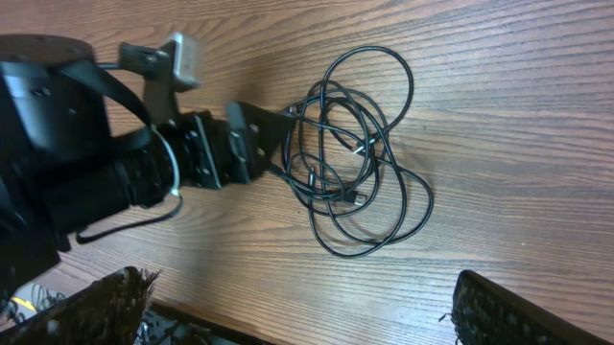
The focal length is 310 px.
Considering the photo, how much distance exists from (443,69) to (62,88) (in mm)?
335

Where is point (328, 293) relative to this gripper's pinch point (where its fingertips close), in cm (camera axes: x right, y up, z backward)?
(3.4, -13.8, -34.3)

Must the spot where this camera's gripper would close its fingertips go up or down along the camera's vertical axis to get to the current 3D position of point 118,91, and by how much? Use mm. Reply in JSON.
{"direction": "up", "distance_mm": 86}

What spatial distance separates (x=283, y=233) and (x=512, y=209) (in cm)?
28.4

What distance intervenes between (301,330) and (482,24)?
457 mm

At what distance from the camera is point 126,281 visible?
84 mm

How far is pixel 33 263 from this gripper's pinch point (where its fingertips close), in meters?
0.182

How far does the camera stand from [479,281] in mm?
85

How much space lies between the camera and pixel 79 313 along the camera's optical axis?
67 millimetres

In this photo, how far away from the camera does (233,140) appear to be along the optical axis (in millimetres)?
257

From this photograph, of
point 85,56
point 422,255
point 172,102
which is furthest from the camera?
point 422,255

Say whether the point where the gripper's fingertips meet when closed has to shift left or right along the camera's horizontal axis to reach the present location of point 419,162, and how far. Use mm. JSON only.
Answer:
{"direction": "right", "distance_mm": 134}

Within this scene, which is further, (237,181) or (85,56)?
(237,181)

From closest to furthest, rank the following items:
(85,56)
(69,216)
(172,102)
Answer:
1. (85,56)
2. (69,216)
3. (172,102)

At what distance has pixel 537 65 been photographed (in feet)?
0.992

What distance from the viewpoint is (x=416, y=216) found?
14.64 inches

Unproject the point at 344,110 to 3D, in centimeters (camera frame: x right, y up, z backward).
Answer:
(5.0, 7.5, -38.5)

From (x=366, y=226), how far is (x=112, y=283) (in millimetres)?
347

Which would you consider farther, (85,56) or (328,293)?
(328,293)

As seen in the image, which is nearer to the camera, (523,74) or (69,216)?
(69,216)

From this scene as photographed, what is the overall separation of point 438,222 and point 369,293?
0.134 m

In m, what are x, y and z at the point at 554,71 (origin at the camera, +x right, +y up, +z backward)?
(0.242, 0.097, -0.298)

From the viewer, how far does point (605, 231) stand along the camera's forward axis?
0.303 meters

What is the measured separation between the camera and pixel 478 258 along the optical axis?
353 mm

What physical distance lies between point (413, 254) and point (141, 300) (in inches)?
13.69

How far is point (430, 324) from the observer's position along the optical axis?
1.271 feet

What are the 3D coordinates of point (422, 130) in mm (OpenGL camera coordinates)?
(135, 46, -354)
